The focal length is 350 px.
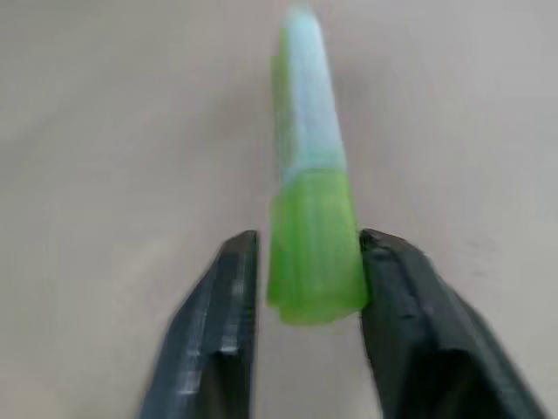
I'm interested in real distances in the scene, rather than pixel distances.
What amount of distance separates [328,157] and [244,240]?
0.109 ft

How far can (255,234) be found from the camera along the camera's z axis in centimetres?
9.1

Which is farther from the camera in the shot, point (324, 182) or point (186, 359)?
point (324, 182)

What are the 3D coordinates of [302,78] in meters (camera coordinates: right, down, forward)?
(0.009, -0.042, 0.111)

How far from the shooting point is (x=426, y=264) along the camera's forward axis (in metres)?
0.073

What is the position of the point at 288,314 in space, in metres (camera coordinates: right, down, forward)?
(0.003, 0.026, 0.085)

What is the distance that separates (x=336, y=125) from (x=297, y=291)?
0.176 ft

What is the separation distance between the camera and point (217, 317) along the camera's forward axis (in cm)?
6.4

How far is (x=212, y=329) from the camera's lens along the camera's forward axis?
62 mm

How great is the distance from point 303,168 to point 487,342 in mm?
57

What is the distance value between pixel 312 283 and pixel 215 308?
0.024 metres

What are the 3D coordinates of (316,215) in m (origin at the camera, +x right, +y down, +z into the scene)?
(0.011, 0.001, 0.086)

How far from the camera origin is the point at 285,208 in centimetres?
9.2

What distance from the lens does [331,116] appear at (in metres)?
0.106

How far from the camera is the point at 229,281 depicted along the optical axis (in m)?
0.070

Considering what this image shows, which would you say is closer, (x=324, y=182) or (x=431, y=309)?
(x=431, y=309)

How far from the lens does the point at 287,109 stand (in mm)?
108

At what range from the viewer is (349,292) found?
0.078 m

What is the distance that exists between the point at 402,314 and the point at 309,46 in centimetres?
9.4

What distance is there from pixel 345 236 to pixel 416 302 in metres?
0.024
